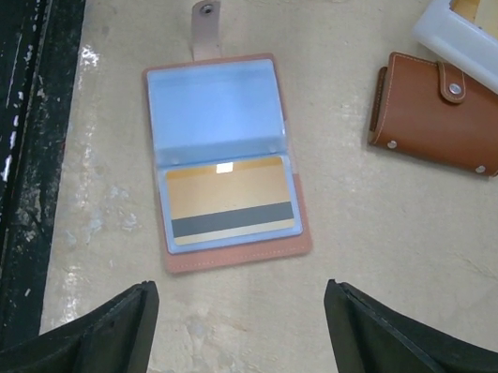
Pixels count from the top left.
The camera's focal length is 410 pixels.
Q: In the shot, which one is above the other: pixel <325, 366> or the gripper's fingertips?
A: the gripper's fingertips
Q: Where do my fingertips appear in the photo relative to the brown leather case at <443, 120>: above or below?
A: below
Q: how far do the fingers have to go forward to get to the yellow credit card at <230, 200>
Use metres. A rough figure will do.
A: 0.13 m
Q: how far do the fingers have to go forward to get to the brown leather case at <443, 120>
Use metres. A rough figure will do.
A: 0.19 m
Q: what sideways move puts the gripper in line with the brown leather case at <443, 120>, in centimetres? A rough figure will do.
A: right by 15 cm
